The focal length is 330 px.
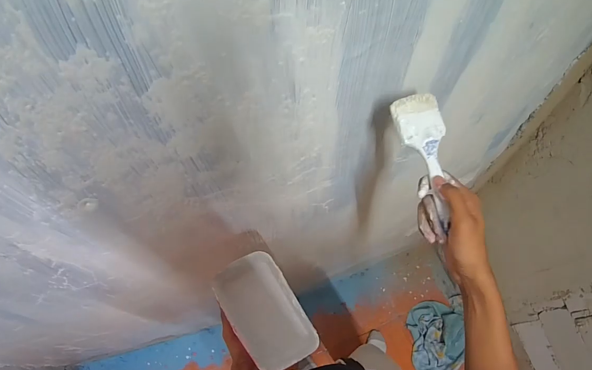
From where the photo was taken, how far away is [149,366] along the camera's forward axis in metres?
1.406

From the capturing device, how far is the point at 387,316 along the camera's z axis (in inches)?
57.83

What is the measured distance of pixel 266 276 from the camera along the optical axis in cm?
55.7

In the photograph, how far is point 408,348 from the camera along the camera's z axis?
1367mm

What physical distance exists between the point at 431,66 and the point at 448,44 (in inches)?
1.49

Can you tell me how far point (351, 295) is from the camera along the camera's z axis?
5.040ft

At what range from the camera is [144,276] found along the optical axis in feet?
1.971

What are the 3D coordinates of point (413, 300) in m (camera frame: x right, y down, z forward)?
(0.590, 0.588, 1.500)

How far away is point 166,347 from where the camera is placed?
145.6cm

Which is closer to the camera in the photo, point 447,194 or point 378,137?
point 447,194

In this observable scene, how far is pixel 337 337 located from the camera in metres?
1.438

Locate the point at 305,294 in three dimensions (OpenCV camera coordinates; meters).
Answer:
(0.042, 0.560, 1.594)

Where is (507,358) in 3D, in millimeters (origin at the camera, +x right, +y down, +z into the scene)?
(265, 223, 304)

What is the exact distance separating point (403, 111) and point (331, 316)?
1361 mm

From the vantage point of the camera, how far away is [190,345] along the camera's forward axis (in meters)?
1.473

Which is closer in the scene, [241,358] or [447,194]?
[447,194]

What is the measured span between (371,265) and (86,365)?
178.0cm

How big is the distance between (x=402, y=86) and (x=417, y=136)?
7.8 cm

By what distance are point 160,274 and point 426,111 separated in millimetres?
592

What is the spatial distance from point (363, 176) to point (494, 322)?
35.1 centimetres
